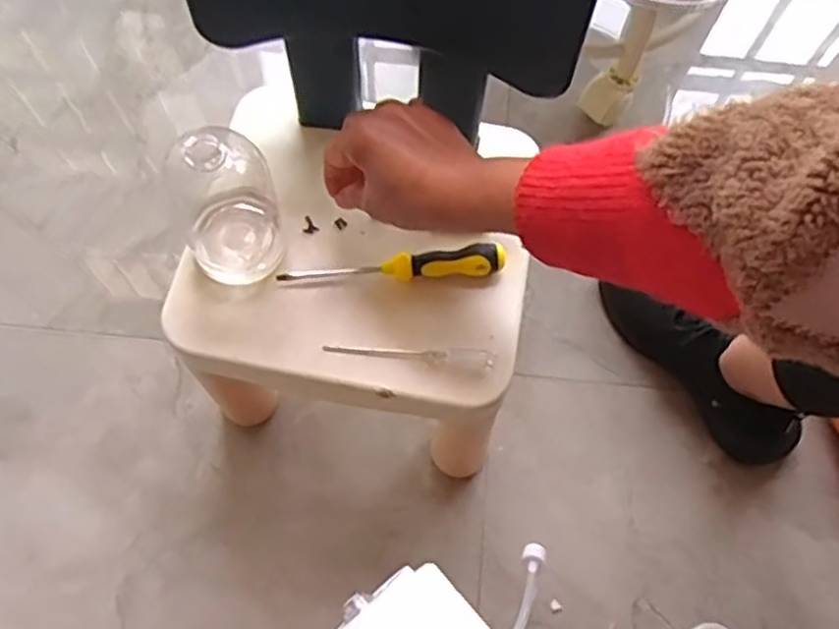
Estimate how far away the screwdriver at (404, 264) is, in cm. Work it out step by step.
Edges: (278, 274), (504, 266)
Physical size across the line of sight ≈ 15.9 cm
Size in pixels = √((504 − 278)² + (274 − 266)²) = 226 px
Focal length ≈ 730 px
Depth = focal length × physical size / size in pixels = 730 × 15.9 / 226 = 51.4 cm
